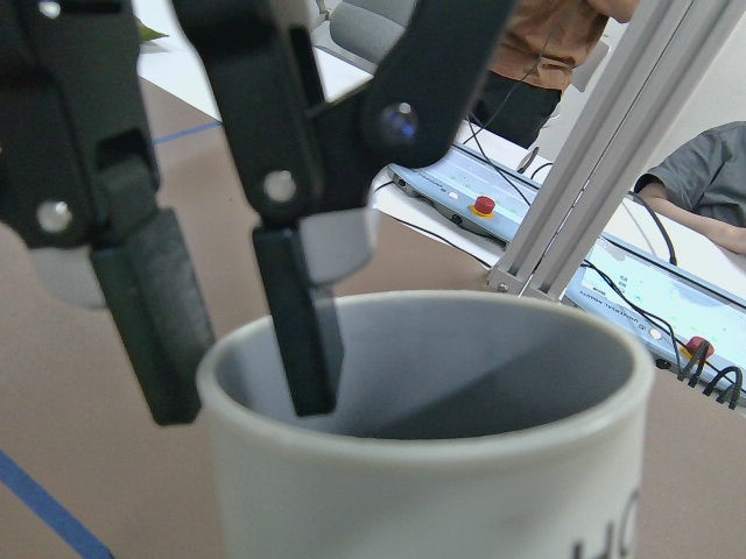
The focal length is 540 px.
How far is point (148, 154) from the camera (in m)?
0.098
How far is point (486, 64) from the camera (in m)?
0.083
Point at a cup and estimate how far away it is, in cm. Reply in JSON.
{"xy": [392, 483], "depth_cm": 7.4}
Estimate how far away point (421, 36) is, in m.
0.080
